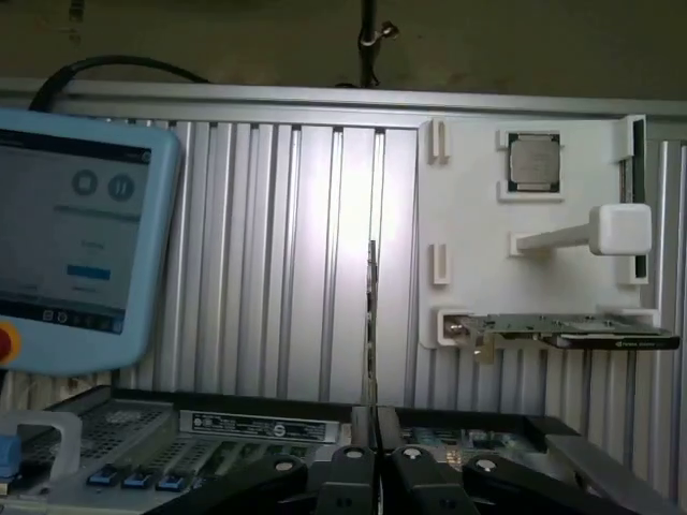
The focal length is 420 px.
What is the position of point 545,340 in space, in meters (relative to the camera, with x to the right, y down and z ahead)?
(0.152, 0.059, 0.315)

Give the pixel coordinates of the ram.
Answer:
(371, 311)

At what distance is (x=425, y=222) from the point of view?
384 mm

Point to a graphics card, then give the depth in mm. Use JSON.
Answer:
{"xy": [568, 333], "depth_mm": 304}

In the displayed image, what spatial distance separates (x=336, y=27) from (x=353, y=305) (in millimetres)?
1200

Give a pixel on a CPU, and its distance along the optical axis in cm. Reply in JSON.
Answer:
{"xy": [534, 163], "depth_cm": 36.9}

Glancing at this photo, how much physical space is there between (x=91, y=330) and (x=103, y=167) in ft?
0.476

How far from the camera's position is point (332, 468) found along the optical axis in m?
0.100

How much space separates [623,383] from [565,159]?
0.211 meters

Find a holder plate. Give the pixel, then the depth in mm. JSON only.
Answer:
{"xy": [472, 214], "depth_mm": 382}

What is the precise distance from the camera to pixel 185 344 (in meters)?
0.394

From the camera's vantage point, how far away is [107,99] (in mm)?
410

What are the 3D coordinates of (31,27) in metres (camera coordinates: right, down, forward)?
(-1.004, -0.760, 1.352)

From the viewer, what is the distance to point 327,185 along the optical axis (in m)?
0.397

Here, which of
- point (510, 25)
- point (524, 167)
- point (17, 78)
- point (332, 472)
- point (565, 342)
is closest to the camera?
point (332, 472)

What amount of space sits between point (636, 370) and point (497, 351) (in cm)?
12.6

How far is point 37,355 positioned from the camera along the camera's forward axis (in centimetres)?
36.4

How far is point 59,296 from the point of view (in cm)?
37.1

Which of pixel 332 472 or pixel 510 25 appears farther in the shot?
pixel 510 25

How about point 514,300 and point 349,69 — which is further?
point 349,69

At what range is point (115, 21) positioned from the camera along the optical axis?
4.404ft
